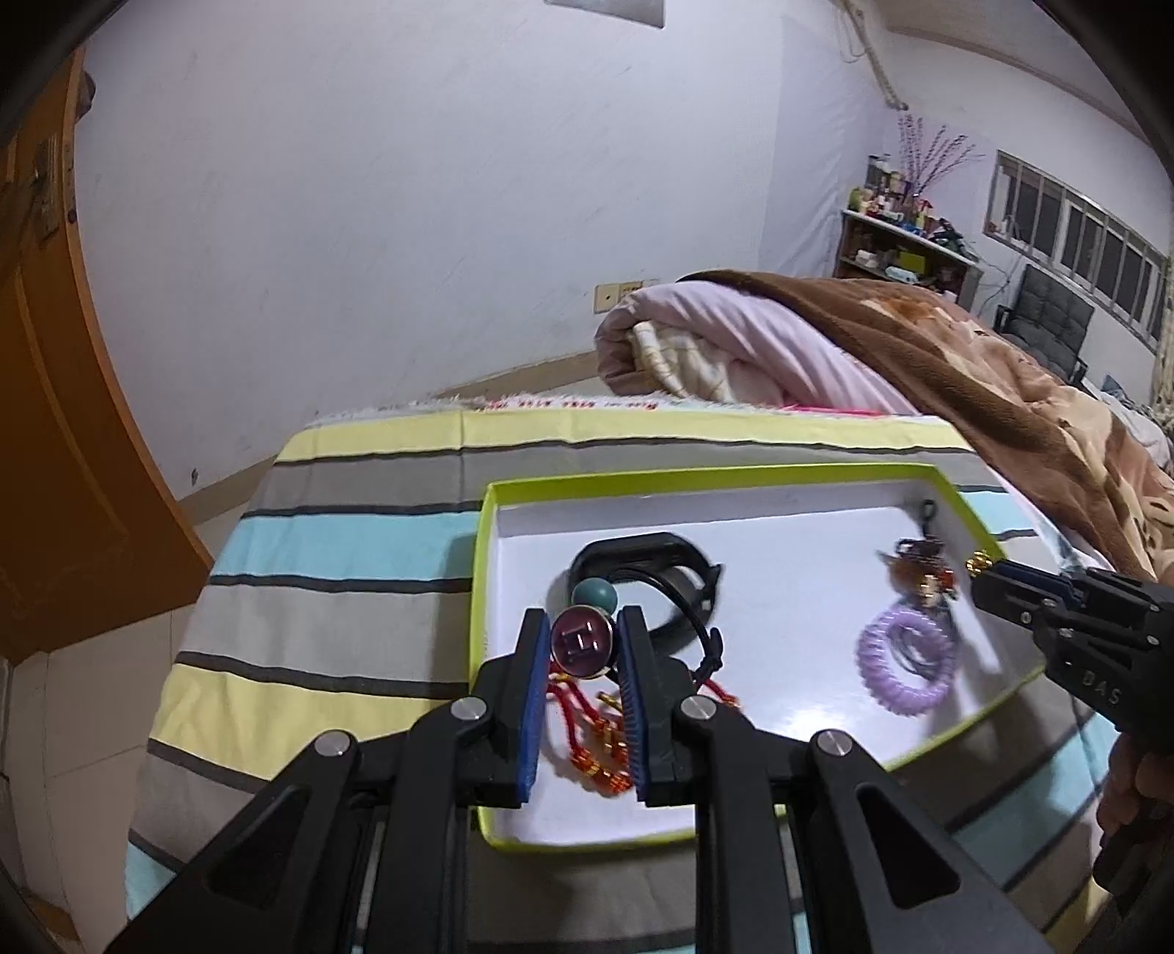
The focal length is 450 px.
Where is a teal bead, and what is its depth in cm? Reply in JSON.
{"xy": [593, 593], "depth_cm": 13.1}
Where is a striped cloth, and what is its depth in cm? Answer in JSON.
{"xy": [330, 587], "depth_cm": 19.1}
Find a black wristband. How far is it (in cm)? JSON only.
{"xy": [646, 573], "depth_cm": 18.8}
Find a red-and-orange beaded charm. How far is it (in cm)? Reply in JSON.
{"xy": [599, 756], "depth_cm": 13.7}
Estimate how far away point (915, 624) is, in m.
0.17
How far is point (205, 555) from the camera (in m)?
0.69
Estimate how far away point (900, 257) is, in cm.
161.1
